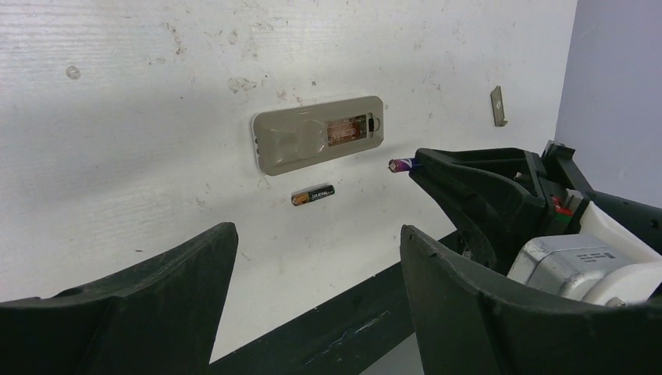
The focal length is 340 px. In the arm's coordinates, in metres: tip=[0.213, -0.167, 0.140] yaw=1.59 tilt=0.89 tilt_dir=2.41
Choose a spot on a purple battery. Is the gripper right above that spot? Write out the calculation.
Purple battery: at (398, 164)
Spot straight below the gripper: (207, 175)
Gap right in the picture ≈ 0.123 m
Gap up in the picture ≈ 0.004 m
Picture right, in the arm's axes = (cos(yaw), sin(yaw)) = (cos(1.59), sin(1.59)) = (-0.019, 1.000)
Picture up, in the arm's axes = (-sin(yaw), cos(yaw)) = (-1.000, -0.019)
Move = gap right × picture right + gap up × picture up = 0.123 × (-0.019, 1.000) + 0.004 × (-1.000, -0.019) = (-0.006, 0.123) m
Target = tip + move = (0.213, -0.167) + (-0.006, 0.123) = (0.207, -0.044) m
Distance to move = √((-0.006)² + 0.123²) = 0.123 m
Lined up (within 0.02 m)? 0.123 ≥ 0.02, so no
